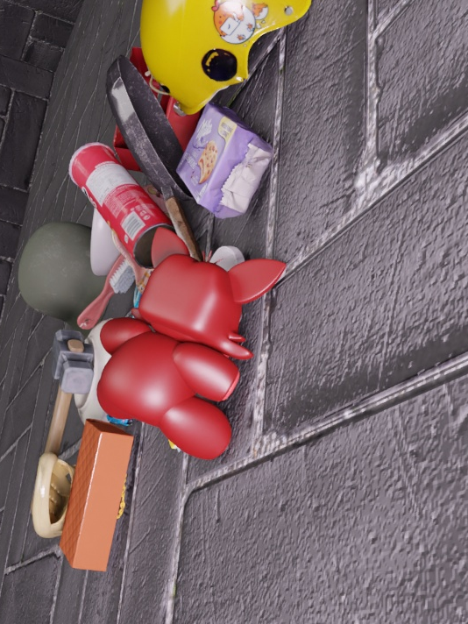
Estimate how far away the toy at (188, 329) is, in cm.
78.1
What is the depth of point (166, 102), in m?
1.130
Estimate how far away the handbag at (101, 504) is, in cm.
104.7
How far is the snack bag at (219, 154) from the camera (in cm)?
91.0
